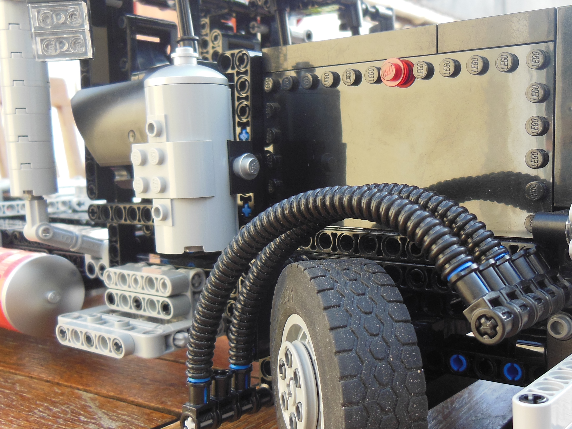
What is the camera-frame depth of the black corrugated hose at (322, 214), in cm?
16.2
